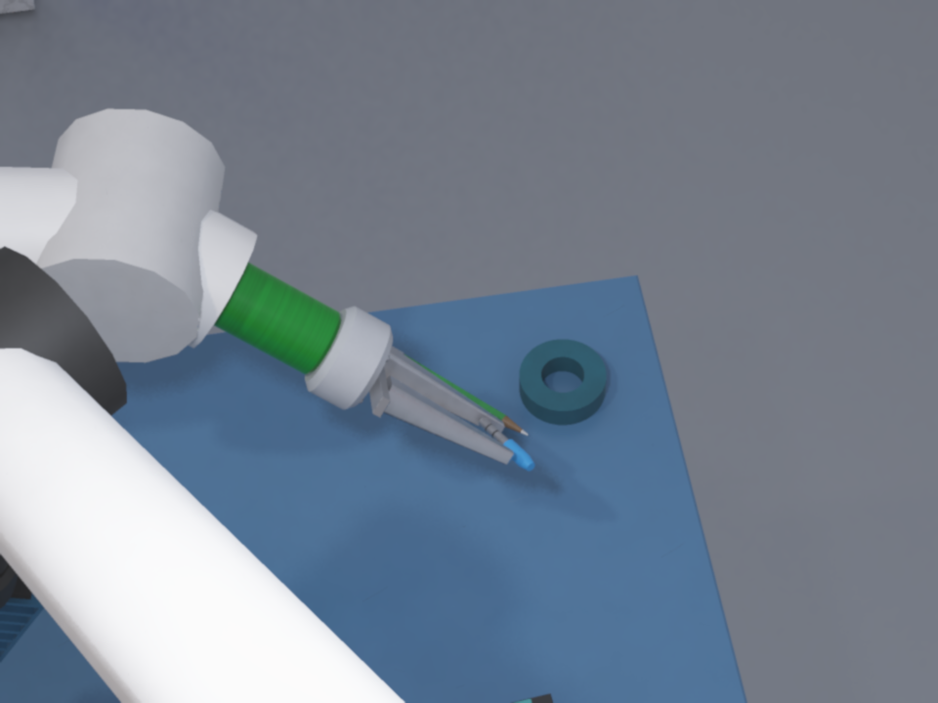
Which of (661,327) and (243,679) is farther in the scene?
(661,327)

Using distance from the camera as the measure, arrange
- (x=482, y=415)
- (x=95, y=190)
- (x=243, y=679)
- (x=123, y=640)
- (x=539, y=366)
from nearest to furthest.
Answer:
(x=243, y=679), (x=123, y=640), (x=95, y=190), (x=482, y=415), (x=539, y=366)

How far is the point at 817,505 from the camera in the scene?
2.43 metres

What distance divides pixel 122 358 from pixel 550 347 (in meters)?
0.36

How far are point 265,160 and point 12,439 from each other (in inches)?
76.84

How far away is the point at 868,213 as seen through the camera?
269.3 cm

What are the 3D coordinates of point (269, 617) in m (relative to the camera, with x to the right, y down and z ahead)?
(-0.074, 0.098, 0.718)

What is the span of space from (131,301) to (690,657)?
0.45 metres

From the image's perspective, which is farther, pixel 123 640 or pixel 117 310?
pixel 117 310

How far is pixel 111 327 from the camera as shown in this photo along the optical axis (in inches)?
47.32

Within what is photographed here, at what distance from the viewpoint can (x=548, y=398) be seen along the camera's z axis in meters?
1.43

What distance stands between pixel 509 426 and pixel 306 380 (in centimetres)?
22.4

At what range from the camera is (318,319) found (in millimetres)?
1235

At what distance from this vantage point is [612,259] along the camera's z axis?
2.66 meters

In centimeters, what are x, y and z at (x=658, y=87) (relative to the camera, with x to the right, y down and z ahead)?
(27.5, -38.5, 283.6)

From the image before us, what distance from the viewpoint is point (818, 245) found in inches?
104.84

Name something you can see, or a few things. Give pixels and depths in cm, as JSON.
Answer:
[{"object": "plug", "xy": [510, 444], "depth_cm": 128.3}]

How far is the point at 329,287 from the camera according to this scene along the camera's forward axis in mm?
2641
